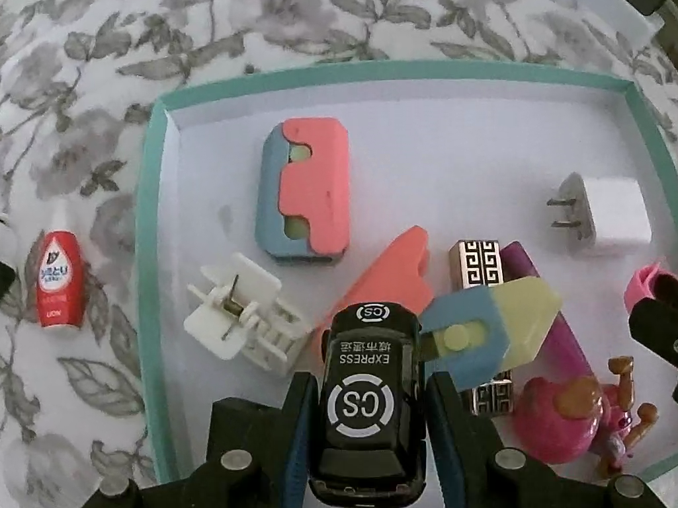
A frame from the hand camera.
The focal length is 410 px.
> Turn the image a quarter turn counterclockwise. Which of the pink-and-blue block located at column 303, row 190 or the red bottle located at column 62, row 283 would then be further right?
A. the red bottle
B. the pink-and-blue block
A
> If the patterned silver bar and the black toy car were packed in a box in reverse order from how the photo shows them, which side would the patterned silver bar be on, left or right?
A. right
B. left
B
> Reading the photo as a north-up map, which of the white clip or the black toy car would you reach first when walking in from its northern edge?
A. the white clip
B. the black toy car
A
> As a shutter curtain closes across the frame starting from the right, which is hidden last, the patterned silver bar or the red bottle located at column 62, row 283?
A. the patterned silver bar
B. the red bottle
B
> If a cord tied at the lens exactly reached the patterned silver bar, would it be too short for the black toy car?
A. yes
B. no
B
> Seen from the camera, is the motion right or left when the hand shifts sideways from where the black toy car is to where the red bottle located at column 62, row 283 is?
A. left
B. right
A
